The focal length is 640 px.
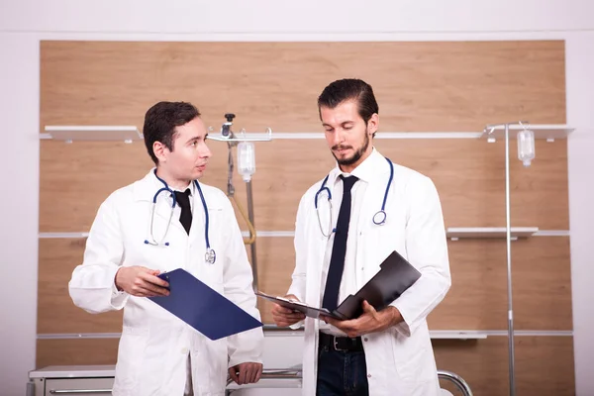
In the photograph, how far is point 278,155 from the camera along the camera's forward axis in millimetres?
3791

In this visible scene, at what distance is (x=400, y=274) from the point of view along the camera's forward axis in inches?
69.8

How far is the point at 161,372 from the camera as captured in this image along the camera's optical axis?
6.63 feet

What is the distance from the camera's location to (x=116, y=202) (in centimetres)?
220

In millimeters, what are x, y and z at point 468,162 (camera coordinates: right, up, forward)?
(1008, 206, 3777)

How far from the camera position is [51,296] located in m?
3.70

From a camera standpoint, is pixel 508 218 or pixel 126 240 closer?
pixel 126 240

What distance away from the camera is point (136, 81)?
3.81 meters

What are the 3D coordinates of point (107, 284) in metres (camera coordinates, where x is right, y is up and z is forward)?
(-0.59, -0.27, 2.00)

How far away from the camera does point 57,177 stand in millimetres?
3750

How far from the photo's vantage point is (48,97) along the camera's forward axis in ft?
12.4

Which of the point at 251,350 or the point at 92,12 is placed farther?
the point at 92,12

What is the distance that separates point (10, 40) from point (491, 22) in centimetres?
286

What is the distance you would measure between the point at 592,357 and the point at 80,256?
3.00m

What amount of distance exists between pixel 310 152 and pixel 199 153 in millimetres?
1617

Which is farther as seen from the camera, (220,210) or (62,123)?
(62,123)

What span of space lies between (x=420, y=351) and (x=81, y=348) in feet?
7.86

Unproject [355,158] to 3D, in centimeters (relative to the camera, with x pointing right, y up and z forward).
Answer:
(19, 13, 213)

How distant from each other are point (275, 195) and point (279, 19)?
1.06 meters

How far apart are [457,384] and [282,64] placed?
2148 millimetres

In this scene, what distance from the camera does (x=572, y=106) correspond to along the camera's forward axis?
3.79m
